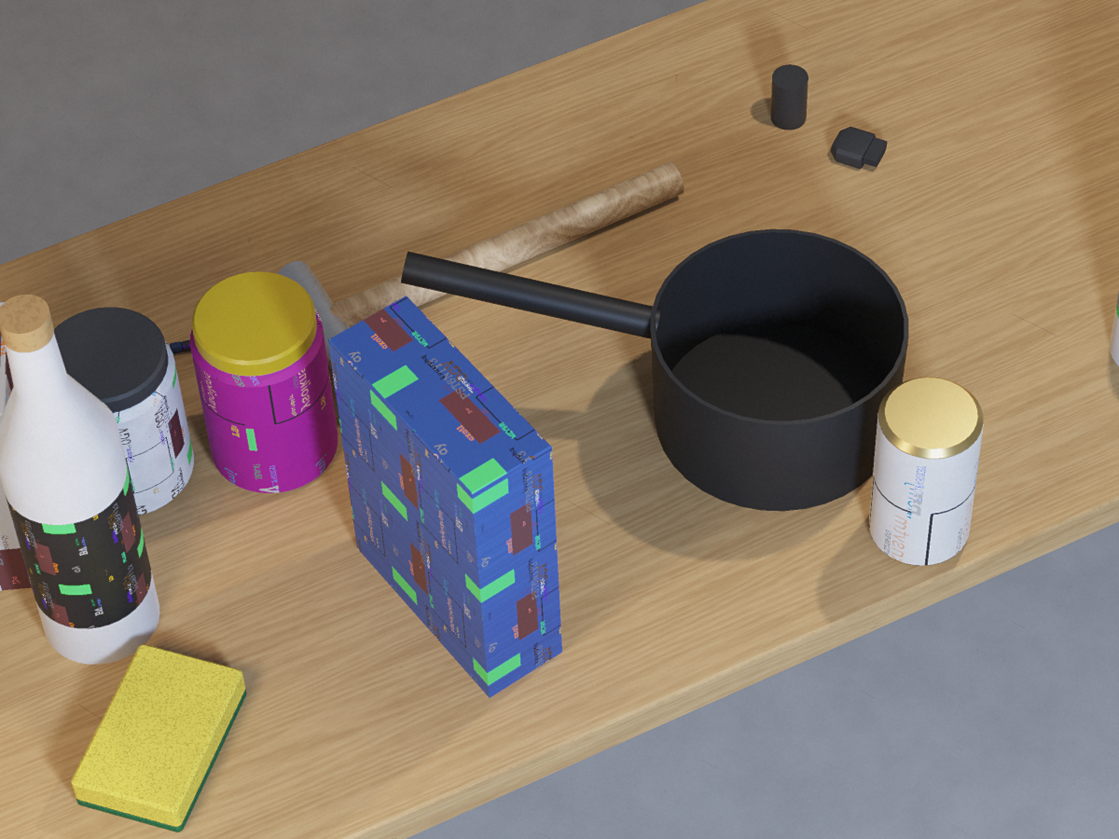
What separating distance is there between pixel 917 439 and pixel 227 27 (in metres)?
1.66

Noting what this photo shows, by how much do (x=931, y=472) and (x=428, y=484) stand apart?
322 mm

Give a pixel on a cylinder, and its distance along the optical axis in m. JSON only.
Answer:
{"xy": [789, 97], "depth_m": 2.168}

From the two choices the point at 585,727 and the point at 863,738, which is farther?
the point at 863,738

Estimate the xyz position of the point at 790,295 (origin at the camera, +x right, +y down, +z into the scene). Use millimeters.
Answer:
(159, -85, 2050)

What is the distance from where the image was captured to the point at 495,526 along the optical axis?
1.76 meters

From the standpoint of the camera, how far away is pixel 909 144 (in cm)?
218.2

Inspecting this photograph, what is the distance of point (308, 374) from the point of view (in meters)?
1.92

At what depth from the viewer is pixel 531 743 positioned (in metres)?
1.86

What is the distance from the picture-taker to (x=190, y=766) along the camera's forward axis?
1.83 meters

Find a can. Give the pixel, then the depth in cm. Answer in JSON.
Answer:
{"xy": [925, 470], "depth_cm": 185.8}

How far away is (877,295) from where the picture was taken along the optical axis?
6.549 ft

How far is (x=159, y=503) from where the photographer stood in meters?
1.98

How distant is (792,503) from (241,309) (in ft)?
1.26

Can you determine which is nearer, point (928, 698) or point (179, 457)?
point (179, 457)

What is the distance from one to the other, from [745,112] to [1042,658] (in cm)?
78.2

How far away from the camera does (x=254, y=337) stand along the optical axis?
1.90m

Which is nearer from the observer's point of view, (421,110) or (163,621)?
(163,621)

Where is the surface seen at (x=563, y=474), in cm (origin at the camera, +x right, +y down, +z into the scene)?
(0.3, 3.7, 199.9)
